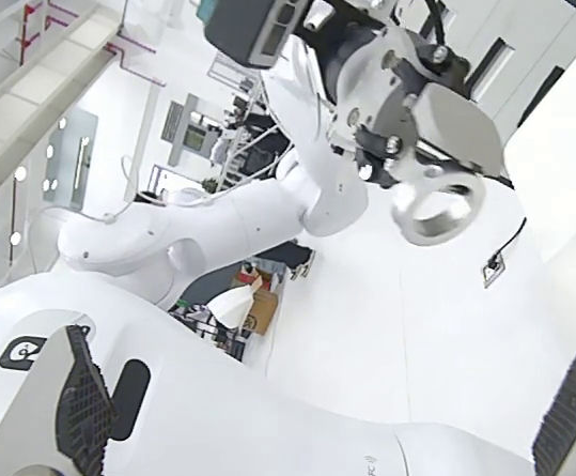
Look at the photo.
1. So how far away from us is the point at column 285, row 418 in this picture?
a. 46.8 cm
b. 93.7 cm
a. 46.8 cm
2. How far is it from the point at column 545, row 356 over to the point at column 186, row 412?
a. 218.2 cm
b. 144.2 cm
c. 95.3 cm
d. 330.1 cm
b. 144.2 cm
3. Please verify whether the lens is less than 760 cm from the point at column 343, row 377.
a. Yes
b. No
a. Yes
